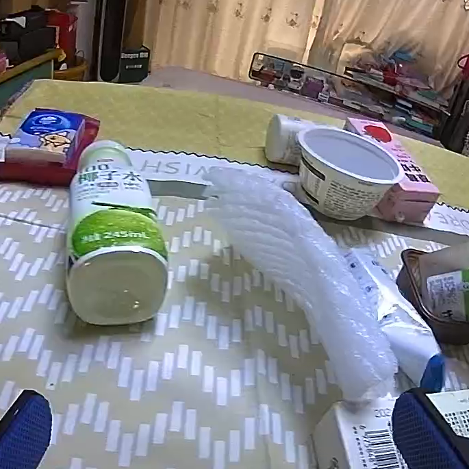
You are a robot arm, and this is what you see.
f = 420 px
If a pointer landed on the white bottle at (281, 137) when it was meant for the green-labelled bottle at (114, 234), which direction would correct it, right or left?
left
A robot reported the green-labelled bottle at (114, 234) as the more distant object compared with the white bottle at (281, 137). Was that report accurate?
no
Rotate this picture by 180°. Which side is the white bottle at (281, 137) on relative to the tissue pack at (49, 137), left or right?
left
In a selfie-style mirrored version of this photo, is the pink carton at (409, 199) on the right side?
no
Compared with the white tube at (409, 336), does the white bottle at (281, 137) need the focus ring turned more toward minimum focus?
no
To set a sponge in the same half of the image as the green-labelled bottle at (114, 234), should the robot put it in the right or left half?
left
